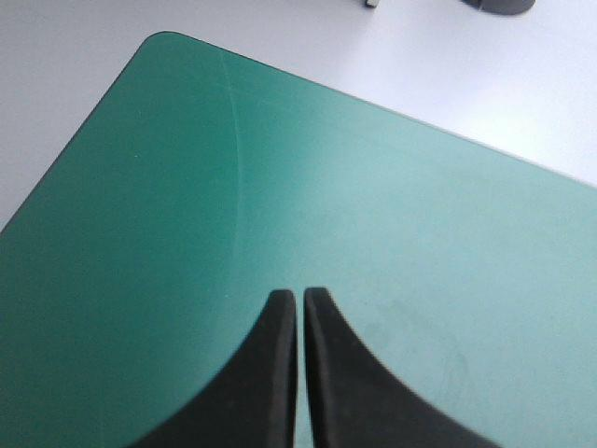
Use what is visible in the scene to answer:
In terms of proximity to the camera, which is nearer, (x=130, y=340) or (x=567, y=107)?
(x=130, y=340)

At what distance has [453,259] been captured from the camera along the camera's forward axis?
1.463 ft

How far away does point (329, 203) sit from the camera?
452mm

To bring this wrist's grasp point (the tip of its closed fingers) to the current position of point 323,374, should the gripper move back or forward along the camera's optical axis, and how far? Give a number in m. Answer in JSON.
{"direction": "back", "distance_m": 0.042}

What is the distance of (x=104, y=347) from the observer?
1.140 feet

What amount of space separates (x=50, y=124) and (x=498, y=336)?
46.3 centimetres

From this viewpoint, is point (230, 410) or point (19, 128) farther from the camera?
point (19, 128)

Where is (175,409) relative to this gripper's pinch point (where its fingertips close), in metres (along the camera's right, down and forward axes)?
(-0.088, 0.119, 0.217)

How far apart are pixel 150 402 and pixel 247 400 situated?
1.000 feet

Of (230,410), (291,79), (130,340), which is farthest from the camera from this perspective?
(291,79)

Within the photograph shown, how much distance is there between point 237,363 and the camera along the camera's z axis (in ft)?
0.270

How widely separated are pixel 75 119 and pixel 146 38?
0.126 m

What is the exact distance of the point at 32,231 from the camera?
1.257 feet

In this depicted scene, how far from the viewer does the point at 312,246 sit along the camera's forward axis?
42.4cm

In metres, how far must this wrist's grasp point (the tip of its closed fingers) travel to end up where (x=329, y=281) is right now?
0.295

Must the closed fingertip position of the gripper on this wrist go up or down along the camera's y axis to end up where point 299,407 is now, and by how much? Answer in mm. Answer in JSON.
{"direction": "down", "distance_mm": 126}

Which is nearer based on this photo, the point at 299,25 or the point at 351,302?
the point at 351,302

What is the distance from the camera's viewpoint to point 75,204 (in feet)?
1.316

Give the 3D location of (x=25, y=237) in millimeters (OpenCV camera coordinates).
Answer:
(-219, 30, 380)

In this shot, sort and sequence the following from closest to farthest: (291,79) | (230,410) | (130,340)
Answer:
1. (230,410)
2. (130,340)
3. (291,79)

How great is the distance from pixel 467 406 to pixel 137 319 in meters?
0.275

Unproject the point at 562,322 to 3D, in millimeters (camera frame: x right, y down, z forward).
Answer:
(251, 114, 437)

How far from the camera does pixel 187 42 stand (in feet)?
1.719

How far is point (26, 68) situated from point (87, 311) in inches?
10.91

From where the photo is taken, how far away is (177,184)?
0.430 meters

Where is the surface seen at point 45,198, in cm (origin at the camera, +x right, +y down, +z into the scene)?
(-21.4, -0.2, 40.0)

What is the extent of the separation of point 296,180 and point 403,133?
0.470 feet
